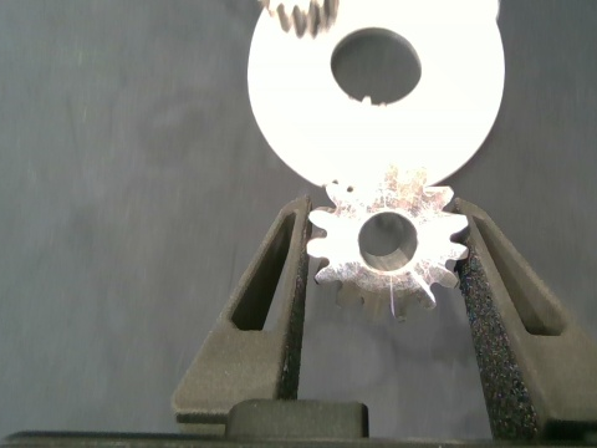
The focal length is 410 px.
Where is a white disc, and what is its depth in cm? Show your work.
Location: (337, 137)
Edges: (250, 93), (503, 90)
Size in pixels = sqrt((503 - 250)**2 + (93 - 90)**2) = 253 px
Physical size ~ 13.7 cm
Depth = focal length * physical size / size in pixels = 410 * 13.7 / 253 = 22.2 cm
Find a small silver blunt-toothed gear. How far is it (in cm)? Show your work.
Location: (406, 248)
Edges: (324, 237), (467, 249)
Size in pixels = sqrt((467 - 324)**2 + (249 - 237)**2) = 144 px
Physical size ~ 3.6 cm
Depth = focal length * physical size / size in pixels = 410 * 3.6 / 144 = 10.2 cm
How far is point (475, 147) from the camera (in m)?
0.217
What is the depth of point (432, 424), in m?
0.210
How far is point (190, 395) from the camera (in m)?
0.065
